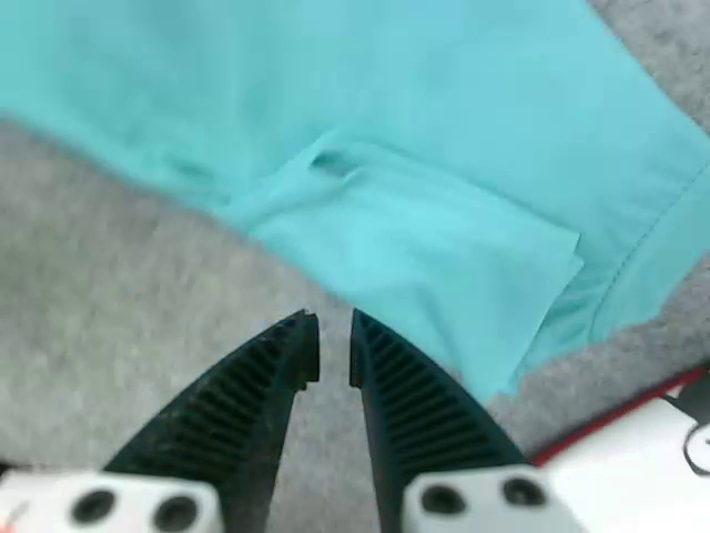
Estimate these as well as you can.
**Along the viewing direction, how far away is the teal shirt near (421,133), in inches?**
About 7.2 in from the camera.

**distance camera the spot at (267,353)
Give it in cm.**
I'd estimate 11.4 cm.

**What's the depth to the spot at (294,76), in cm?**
Somewhere near 17.6 cm.

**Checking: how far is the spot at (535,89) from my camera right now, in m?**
It's about 0.176 m away.

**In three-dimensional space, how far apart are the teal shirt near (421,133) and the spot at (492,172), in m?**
0.031 m

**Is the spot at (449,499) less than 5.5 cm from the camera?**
No

